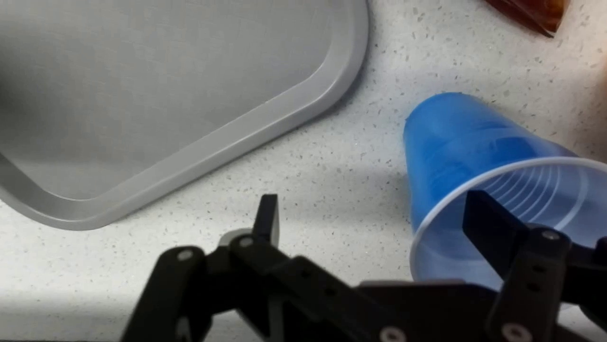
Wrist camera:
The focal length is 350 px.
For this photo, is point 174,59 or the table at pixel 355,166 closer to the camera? point 174,59
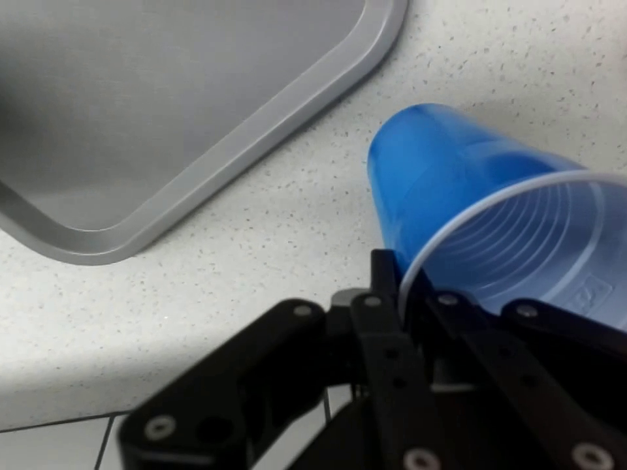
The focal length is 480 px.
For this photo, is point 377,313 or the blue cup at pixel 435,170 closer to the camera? point 377,313
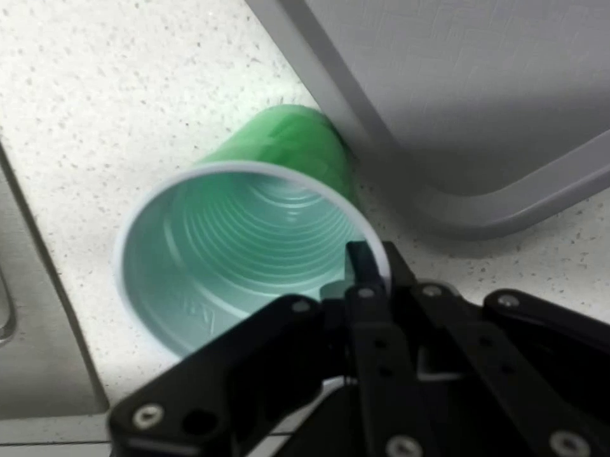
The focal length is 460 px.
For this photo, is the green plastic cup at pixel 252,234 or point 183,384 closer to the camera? point 183,384
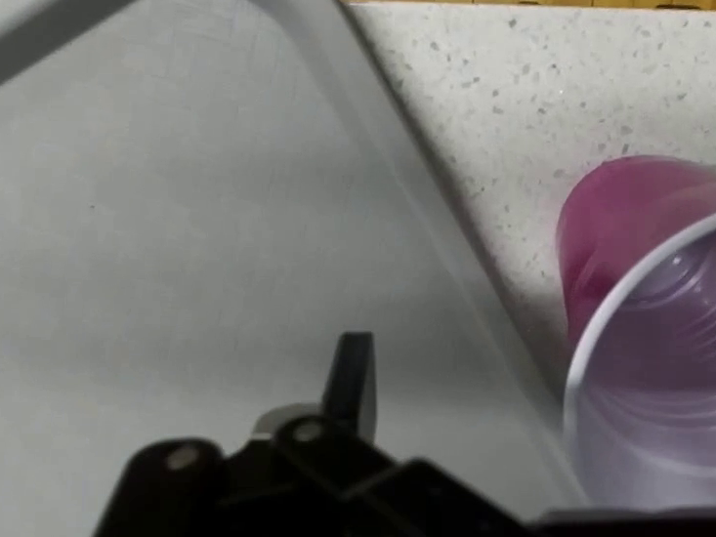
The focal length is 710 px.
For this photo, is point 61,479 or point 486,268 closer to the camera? point 486,268
